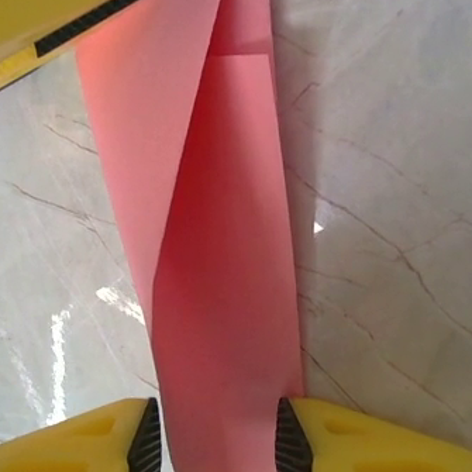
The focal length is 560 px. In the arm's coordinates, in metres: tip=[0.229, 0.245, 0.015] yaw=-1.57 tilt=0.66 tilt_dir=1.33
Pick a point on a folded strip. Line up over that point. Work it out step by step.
Folded strip: at (224, 244)
Spot straight below the gripper: (241, 406)
Gap right in the picture ~ -0.003 m
Gap up in the picture ~ 0.031 m
Picture right, in the arm's axes = (cos(yaw), sin(yaw)) = (cos(-1.57), sin(-1.57)) = (0.001, -1.000)
Picture up, in the arm's axes = (-sin(yaw), cos(yaw)) = (1.000, 0.001)
Move = gap right * picture right + gap up * picture up = -0.003 * (0.001, -1.000) + 0.031 * (1.000, 0.001) = (0.031, 0.003) m
Goal = tip + move = (0.229, 0.245) + (0.031, 0.003) = (0.260, 0.248) m
Distance to move = sqrt(0.031**2 + 0.003**2) = 0.031 m
Lined up before the move (within 0.02 m)? 0.031 >= 0.02, so no
